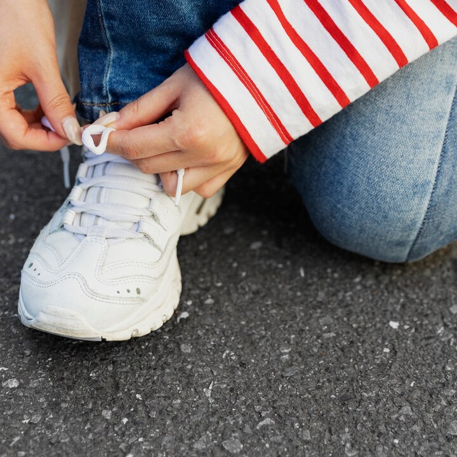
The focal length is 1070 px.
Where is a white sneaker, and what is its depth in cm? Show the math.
Pixel: (108, 254)
Edges: (49, 332), (181, 178)
Span in pixels = √((181 − 49)² + (332 − 178)²) = 203 px
Physical span ≈ 13.5 cm
Distance from the camera = focal length × physical span / span in pixels = 1070 × 13.5 / 203 = 71.2 cm
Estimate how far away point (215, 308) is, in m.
0.75
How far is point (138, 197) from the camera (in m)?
0.73
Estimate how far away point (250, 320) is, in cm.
74.2
